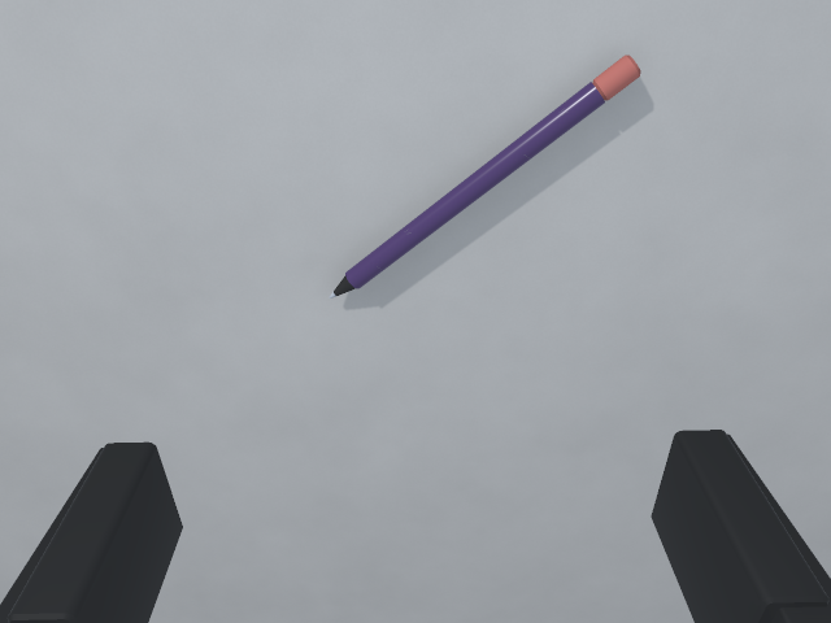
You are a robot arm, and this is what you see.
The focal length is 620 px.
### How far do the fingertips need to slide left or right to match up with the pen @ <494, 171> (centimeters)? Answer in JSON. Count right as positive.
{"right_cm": 3.0}

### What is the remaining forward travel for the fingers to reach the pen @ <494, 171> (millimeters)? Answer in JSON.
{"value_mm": 138}

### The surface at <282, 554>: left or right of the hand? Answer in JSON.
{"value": "left"}

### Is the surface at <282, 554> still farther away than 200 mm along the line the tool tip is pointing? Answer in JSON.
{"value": false}

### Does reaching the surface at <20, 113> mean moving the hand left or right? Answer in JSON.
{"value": "left"}

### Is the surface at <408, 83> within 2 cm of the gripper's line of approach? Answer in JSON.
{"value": false}

